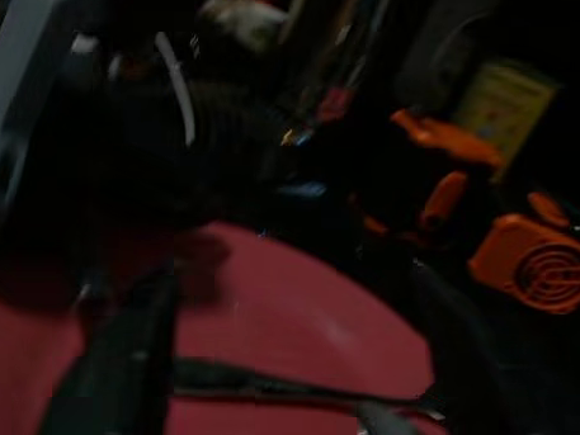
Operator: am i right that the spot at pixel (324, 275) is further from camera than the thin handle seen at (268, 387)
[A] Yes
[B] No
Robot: A
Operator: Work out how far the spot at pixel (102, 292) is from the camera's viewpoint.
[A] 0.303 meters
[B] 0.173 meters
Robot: B
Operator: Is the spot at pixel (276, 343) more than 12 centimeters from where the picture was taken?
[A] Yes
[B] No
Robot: A
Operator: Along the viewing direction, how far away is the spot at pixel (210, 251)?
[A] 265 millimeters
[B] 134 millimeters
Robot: A
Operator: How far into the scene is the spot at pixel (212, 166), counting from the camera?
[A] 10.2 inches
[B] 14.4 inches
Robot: B
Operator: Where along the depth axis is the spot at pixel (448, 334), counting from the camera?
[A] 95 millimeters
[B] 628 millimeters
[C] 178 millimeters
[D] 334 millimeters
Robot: A
